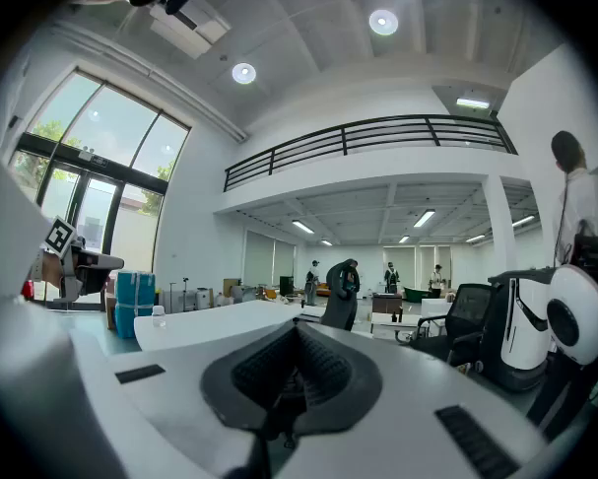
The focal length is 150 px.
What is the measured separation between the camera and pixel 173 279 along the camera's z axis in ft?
8.202

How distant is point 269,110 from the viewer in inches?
124.40

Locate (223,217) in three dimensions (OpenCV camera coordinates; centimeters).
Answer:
(-199.3, -59.9, 367.0)

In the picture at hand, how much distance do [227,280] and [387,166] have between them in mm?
4181

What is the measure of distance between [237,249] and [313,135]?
340.8cm

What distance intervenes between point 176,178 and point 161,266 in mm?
1896

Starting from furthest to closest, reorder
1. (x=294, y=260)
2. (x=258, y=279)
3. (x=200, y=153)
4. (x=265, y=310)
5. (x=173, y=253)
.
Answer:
(x=294, y=260), (x=258, y=279), (x=200, y=153), (x=173, y=253), (x=265, y=310)

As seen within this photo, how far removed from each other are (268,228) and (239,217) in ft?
4.196

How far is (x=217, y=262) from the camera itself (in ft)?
11.359

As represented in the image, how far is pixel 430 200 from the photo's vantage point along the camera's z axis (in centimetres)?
251.7

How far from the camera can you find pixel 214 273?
11.002ft

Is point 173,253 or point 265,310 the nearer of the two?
point 265,310

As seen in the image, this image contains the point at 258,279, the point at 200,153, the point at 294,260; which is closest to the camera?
the point at 200,153

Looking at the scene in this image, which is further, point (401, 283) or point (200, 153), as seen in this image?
point (401, 283)

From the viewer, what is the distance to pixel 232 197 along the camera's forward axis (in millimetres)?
3092

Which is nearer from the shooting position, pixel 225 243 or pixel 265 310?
pixel 265 310

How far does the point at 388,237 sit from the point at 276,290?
478.1 cm

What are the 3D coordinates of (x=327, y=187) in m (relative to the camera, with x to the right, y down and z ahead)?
(0.432, -0.788, 2.188)

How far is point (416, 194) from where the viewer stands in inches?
96.12

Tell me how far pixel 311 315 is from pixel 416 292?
5.372m

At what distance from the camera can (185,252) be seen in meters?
2.789

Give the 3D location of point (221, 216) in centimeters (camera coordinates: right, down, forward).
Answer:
(-202.3, -61.9, 361.7)

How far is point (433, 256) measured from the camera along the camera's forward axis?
15.415 ft
